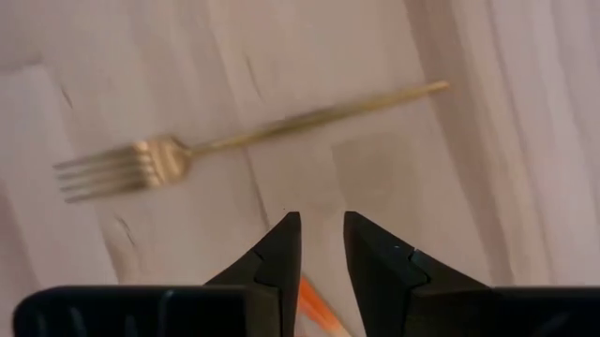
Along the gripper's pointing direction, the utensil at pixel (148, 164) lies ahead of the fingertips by 6.5 centimeters.
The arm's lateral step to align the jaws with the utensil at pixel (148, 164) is 9.4 centimeters left.
